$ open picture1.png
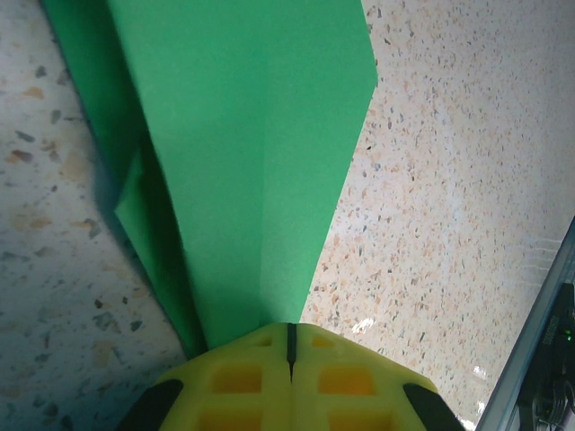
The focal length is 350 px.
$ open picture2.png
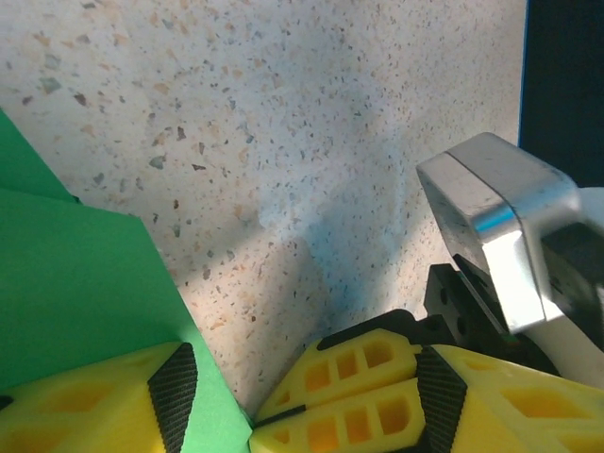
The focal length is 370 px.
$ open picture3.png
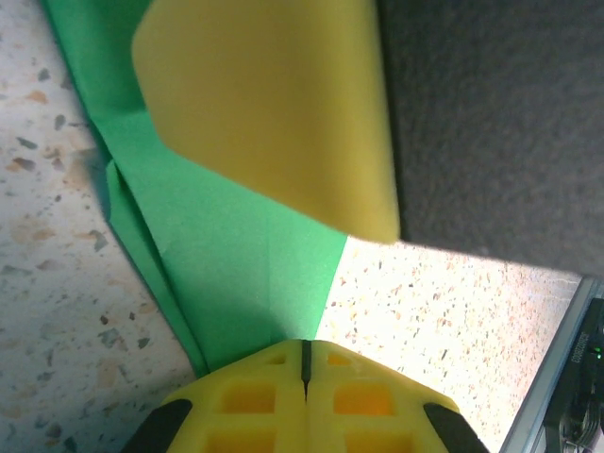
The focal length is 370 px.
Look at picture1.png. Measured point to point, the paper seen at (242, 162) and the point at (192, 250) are 0.024 meters apart.
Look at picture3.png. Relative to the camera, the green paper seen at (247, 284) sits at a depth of 0.083 meters.
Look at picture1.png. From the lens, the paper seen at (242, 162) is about 0.084 meters away.
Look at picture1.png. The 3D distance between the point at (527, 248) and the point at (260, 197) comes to 0.290 meters.
